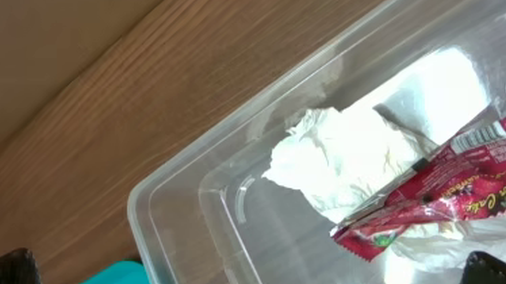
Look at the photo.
Sideways move to line up with the red wrapper @ x=490, y=176, please. Report lengths in centimeters. Digits only. Use signs: + is left.

-13.7

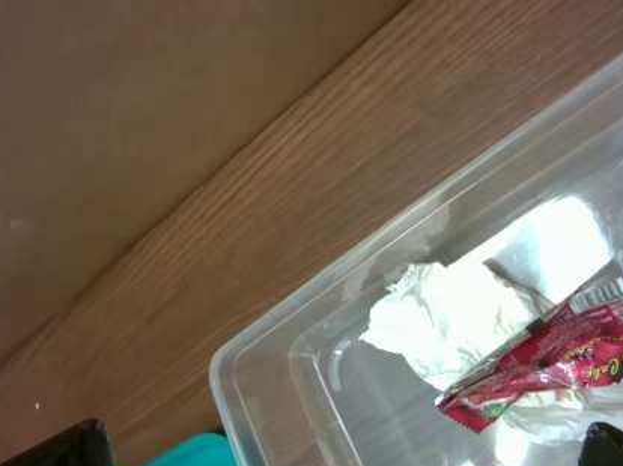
Sideways move to line up with the red wrapper @ x=613, y=338, please. Report lengths in centimeters. Digits only. Use signs: + is left.

-13.7

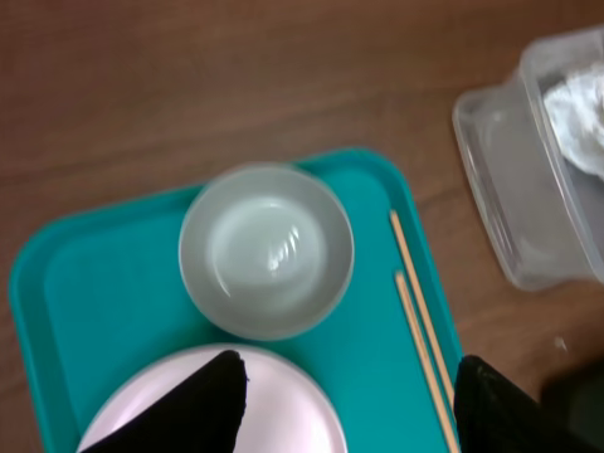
Sideways move to line up with the white bowl @ x=266, y=249, please. Report lengths in centimeters. Digits only. Use signs: + is left.

6.8

